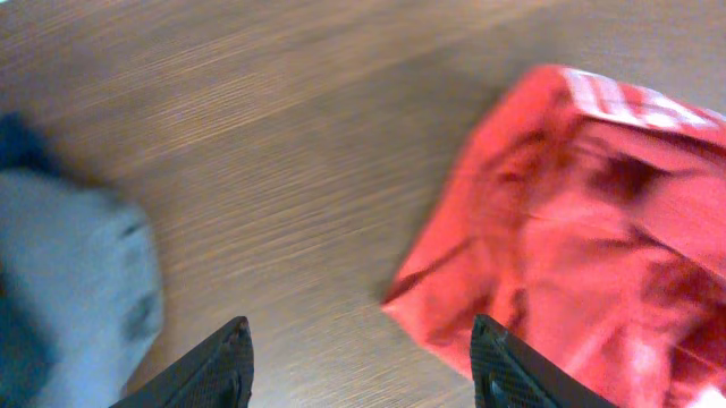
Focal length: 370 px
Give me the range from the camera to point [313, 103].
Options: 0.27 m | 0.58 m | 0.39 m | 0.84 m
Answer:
0.27 m
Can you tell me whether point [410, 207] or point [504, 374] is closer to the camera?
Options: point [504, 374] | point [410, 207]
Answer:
point [504, 374]
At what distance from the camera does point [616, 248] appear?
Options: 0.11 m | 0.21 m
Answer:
0.21 m
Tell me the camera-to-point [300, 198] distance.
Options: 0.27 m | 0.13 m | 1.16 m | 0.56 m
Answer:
0.27 m
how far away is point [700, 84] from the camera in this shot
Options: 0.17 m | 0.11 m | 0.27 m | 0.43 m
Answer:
0.27 m
